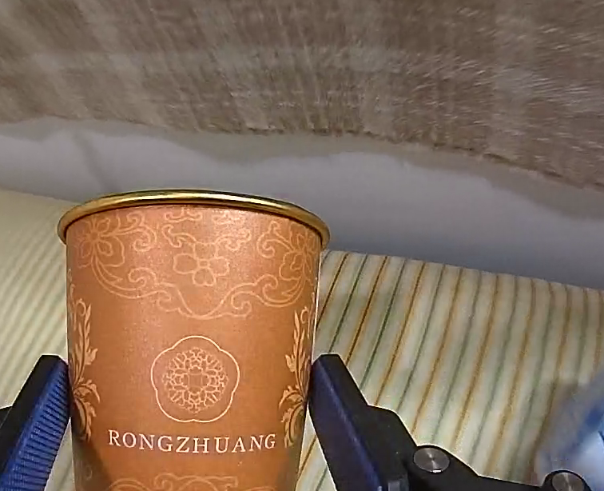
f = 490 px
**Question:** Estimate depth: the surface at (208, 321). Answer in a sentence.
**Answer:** The distance between the lens and the surface at (208, 321) is 95 mm.

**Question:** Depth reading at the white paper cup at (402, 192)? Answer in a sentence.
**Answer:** I don't see the white paper cup anywhere in the frame.

